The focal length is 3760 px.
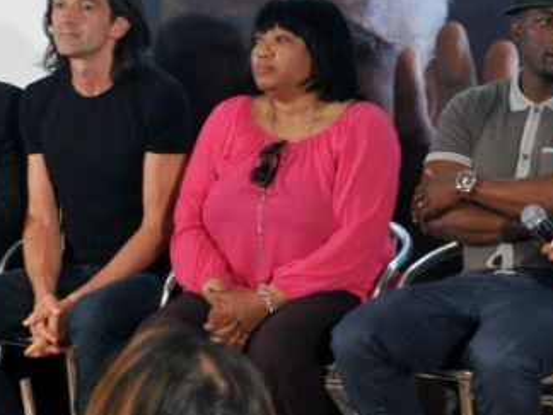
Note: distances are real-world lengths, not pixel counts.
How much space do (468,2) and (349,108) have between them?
2.50 ft

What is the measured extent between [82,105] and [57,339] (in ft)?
2.91

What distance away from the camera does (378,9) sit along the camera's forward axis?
36.6ft

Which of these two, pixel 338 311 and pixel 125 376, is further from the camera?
pixel 338 311

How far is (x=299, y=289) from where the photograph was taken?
10040 mm

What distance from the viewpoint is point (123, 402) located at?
5111 mm

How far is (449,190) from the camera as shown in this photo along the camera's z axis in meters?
10.1

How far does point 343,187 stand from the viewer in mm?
10186

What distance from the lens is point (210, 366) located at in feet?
17.0

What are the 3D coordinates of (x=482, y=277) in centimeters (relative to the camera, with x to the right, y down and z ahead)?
(55, 19, 1001)

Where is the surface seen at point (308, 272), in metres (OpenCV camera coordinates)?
(0.08, 0.17, 10.04)

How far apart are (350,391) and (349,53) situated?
1315 mm

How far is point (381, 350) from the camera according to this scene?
9551mm

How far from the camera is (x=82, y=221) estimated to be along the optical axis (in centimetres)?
1102

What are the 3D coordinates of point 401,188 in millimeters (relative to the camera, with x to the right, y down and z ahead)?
(374, -56, 11205)

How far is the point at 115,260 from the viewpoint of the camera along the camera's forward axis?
1079 centimetres

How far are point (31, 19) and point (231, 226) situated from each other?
1.60m

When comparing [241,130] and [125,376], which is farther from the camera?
[241,130]

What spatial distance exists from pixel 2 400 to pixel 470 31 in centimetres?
177

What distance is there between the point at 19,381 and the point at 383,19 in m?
1.56

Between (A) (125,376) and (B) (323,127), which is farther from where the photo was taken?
(B) (323,127)
